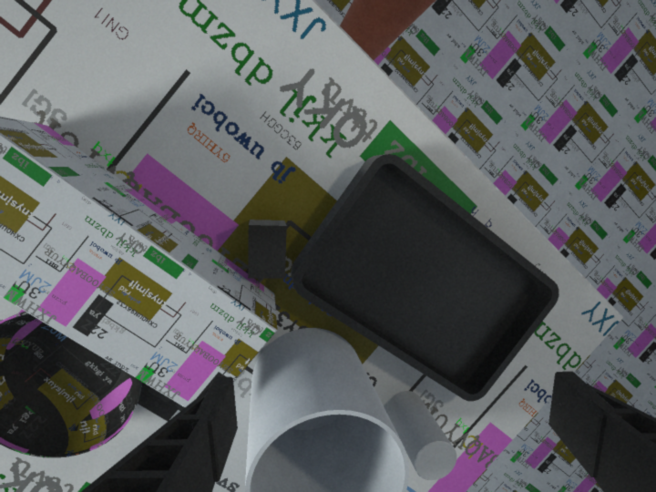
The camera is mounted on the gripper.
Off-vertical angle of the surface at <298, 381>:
0°
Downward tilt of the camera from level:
75°
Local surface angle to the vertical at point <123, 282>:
90°
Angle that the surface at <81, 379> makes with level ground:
0°
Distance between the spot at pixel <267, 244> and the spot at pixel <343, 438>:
17.5 centimetres
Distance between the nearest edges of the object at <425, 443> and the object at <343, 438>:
3.2 centimetres
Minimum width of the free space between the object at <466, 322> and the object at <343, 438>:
1.7 centimetres
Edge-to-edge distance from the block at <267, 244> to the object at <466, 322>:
0.7 centimetres
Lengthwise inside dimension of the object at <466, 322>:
19.2 centimetres
